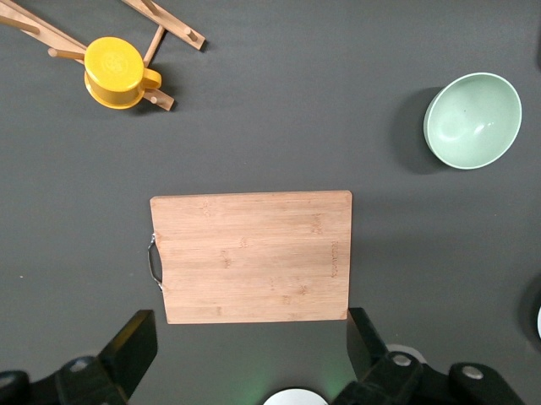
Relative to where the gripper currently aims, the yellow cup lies 0.181 metres to the left and 0.198 metres up.
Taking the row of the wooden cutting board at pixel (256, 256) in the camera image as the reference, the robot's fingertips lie below it.
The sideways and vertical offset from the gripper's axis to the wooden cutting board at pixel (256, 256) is 0.019 metres to the left and 0.060 metres down.
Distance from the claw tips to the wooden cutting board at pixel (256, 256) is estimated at 0.401 metres.
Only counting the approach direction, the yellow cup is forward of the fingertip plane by 0.251 metres.
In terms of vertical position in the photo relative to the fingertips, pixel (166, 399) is further down.
